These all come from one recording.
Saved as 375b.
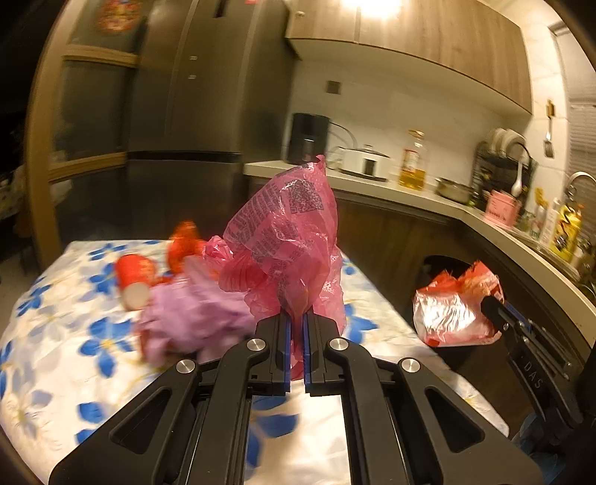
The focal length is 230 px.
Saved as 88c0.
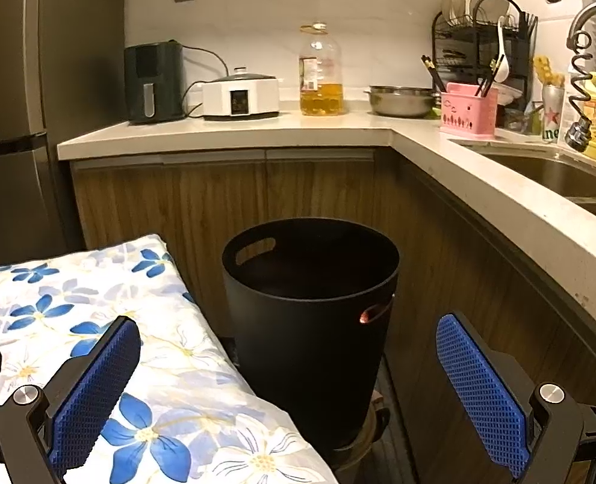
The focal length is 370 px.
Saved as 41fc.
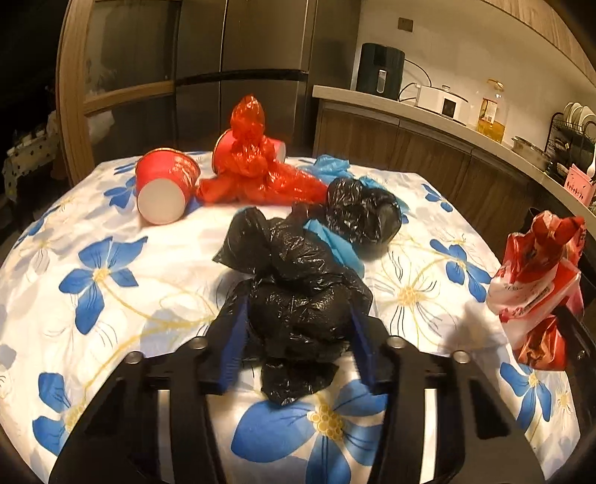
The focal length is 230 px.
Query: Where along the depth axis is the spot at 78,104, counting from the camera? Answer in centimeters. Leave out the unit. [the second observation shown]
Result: 99.4
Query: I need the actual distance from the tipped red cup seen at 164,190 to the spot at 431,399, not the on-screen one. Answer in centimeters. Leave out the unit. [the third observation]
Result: 26.8
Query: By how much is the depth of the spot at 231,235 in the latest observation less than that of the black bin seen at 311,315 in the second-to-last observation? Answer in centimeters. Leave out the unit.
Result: 23.1
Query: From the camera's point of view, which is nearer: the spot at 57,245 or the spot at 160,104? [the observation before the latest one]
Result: spot at 57,245
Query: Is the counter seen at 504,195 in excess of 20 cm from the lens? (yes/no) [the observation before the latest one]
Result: yes
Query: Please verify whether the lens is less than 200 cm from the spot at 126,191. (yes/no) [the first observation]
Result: yes
